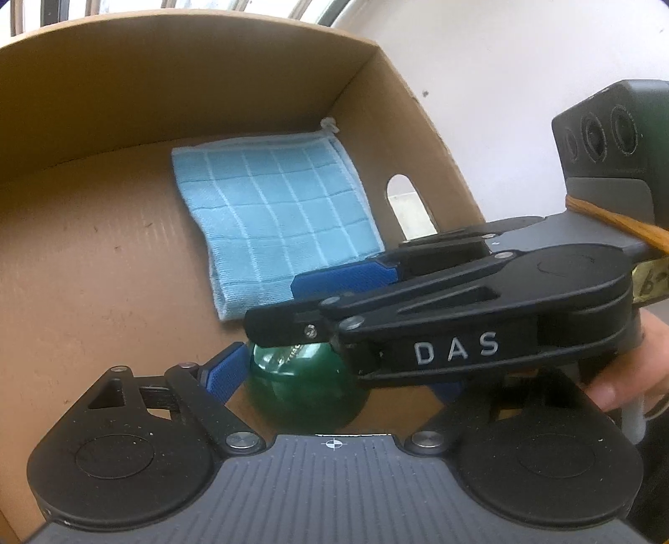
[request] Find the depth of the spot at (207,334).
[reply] 7.4 inches
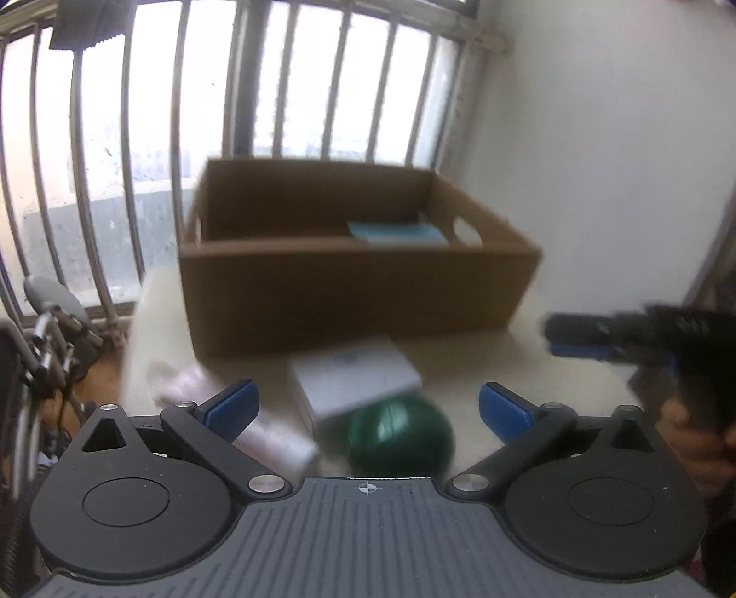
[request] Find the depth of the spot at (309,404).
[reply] 7.7 inches
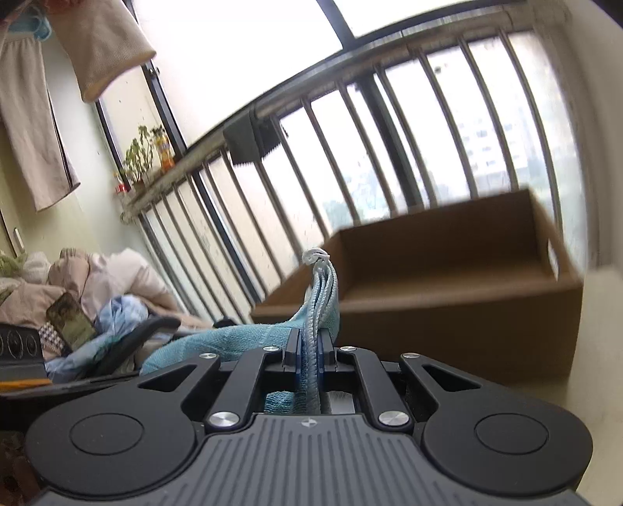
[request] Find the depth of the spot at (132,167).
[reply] 47.8 inches
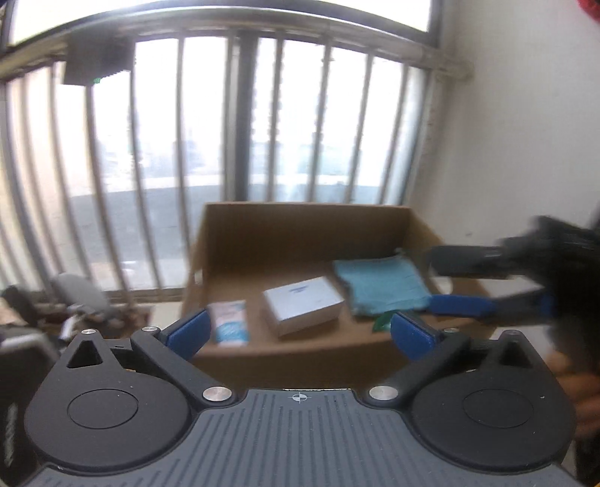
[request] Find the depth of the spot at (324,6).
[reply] 20.6 inches
